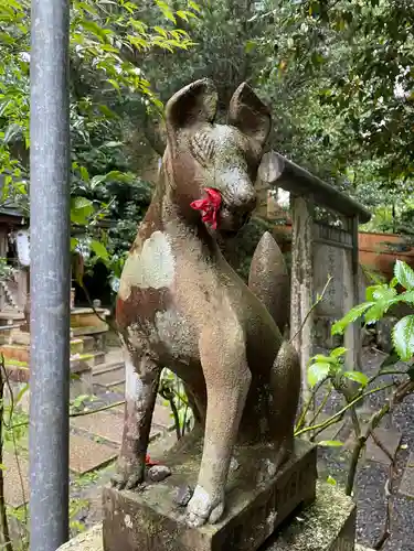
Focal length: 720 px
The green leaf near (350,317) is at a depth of 119 centimeters.
